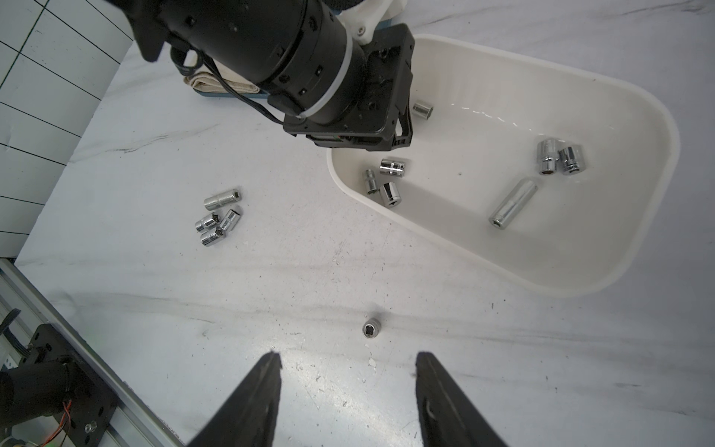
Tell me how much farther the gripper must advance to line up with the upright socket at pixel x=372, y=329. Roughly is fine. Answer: Roughly 11 centimetres.
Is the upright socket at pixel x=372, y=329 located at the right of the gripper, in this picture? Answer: yes
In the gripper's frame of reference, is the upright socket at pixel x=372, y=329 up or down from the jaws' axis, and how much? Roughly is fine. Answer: 11 centimetres down.
